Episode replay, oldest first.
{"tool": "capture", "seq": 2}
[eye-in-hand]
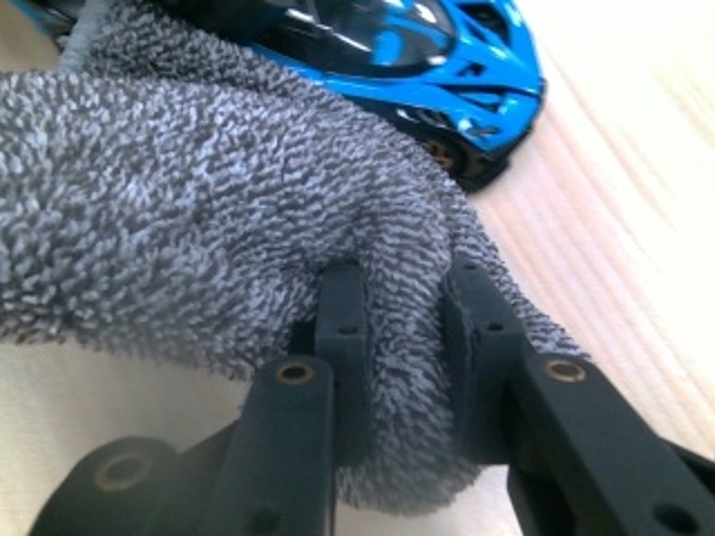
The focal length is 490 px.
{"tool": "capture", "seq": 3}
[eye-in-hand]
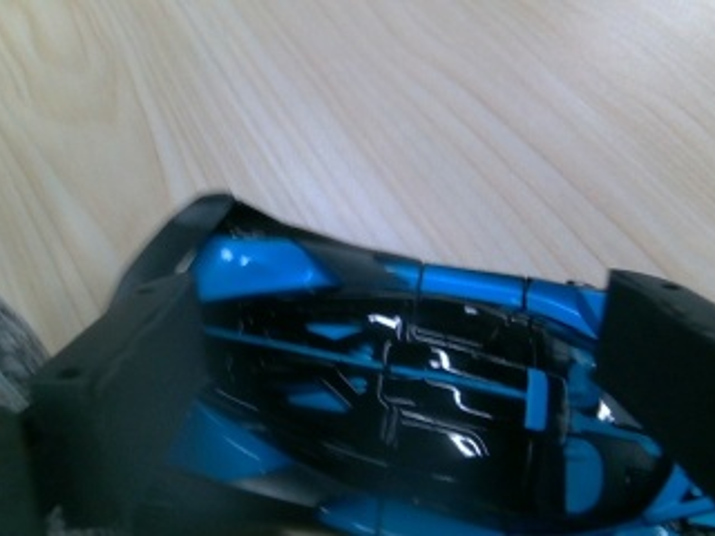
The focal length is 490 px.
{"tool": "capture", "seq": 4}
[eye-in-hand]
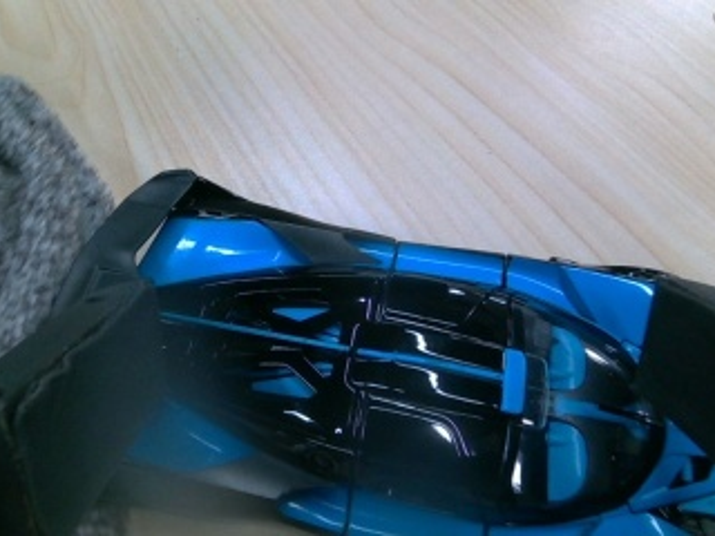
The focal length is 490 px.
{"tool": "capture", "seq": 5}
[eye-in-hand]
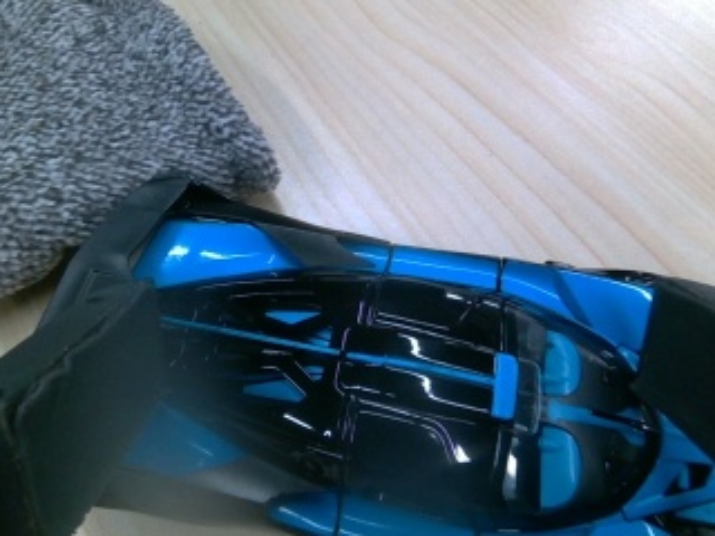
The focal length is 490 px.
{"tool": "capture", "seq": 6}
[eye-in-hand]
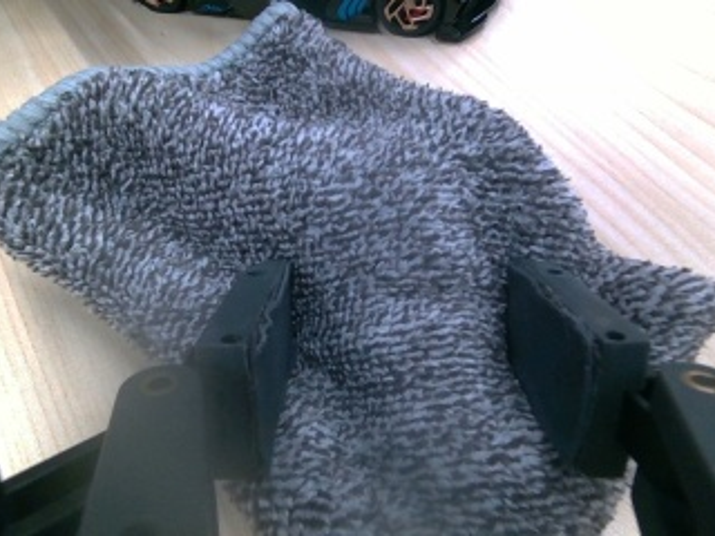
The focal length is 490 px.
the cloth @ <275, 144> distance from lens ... 105 mm.
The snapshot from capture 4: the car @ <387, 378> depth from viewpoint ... 86 mm.
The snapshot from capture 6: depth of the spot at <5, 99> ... 156 mm.
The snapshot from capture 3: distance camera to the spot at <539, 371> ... 95 mm.
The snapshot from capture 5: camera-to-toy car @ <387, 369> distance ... 87 mm.
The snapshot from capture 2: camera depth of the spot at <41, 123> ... 78 mm.
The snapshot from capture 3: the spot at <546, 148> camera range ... 161 mm.
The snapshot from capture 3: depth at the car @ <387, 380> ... 94 mm.
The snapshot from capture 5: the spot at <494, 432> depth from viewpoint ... 83 mm.
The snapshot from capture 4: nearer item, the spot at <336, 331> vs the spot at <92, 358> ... The spot at <92, 358>.
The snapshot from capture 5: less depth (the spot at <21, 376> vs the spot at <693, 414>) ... The spot at <21, 376>.
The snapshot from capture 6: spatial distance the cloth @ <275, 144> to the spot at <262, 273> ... 32 mm.
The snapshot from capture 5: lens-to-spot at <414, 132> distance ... 157 mm.
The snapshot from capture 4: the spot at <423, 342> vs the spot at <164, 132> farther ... The spot at <164, 132>.
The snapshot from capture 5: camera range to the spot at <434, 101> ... 162 mm.
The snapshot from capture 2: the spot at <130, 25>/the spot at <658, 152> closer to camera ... The spot at <130, 25>.
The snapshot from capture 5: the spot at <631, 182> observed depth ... 145 mm.
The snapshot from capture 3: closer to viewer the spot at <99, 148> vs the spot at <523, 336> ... The spot at <523, 336>.
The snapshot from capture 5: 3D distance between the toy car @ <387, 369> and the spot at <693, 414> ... 49 mm.
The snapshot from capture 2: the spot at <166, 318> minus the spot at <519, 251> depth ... -64 mm.
